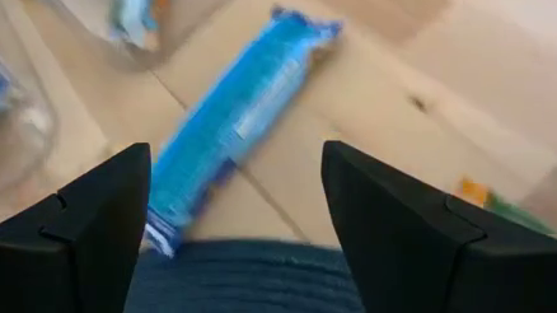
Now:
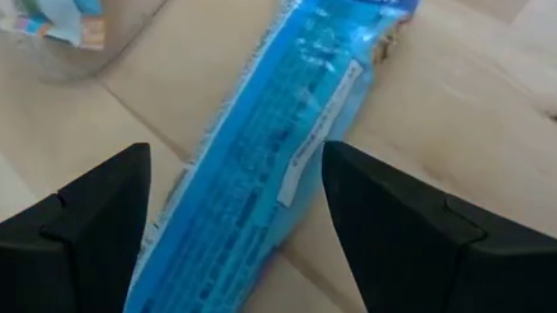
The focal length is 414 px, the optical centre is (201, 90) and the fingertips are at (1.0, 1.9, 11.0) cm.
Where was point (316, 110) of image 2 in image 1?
[266, 84]
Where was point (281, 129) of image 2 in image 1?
[244, 92]
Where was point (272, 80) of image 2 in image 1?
[244, 68]
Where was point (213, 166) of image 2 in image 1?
[203, 113]
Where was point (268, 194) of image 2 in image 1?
[230, 126]
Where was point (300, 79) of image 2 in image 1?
[261, 68]
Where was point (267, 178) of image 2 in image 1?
[232, 119]
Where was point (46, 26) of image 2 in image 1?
[124, 35]
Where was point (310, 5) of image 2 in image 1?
[278, 29]
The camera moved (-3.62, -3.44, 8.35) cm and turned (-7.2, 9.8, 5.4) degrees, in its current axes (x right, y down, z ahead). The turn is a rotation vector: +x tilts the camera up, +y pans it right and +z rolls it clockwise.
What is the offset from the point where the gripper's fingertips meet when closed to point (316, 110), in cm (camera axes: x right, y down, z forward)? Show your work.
Match in image 1: (266, 84)
Lens distortion: small
With the camera's turn undone = (266, 84) rotated by (7.2, -9.8, -5.4) degrees = (192, 29)
Parallax in x = 192 - 316 = -124 px
Pixels from centre = 192 - 201 = -9 px
Depth = (focal length * move right - pixels from centre * move ahead) / parallax = (414 * (-3.62) - (-9) * 8.35) / (-124) = (-1498.68 - (-75.15)) / (-124) = -1423.53 / (-124) = 11.5 cm
Right of the camera = (x - centre x) * depth / focal length = (316 - 201) * 11.5 / 414 = 3.2 cm
Down from the camera = (y - centre y) * depth / focal length = (110 - 90) * 11.5 / 414 = 0.6 cm
From the fingertips = (right, down, depth) - fingertips = (3.2, 0.6, 11.5) - (1.0, 1.9, 11.0) = (2.2, -1.3, 0.5) cm
If I closed now, would that point be between the fingertips? maybe
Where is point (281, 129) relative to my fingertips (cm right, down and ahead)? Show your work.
Match in image 1: (244, 92)
Lens distortion: small
With the camera's turn undone = (244, 92) rotated by (7.2, -9.8, -5.4) degrees = (171, 39)
Parallax in x = 171 - 281 = -110 px
Pixels from centre = 171 - 201 = -30 px
Depth = (focal length * move right - pixels from centre * move ahead) / parallax = (414 * (-3.62) - (-30) * 8.35) / (-110) = (-1498.68 - (-250.5)) / (-110) = -1248.18 / (-110) = 11.3 cm
Right of the camera = (x - centre x) * depth / focal length = (281 - 201) * 11.3 / 414 = 2.2 cm
Down from the camera = (y - centre y) * depth / focal length = (129 - 90) * 11.3 / 414 = 1.1 cm
From the fingertips = (right, down, depth) - fingertips = (2.2, 1.1, 11.3) - (1.0, 1.9, 11.0) = (1.2, -0.8, 0.3) cm
If I closed now, would that point be between the fingertips? maybe
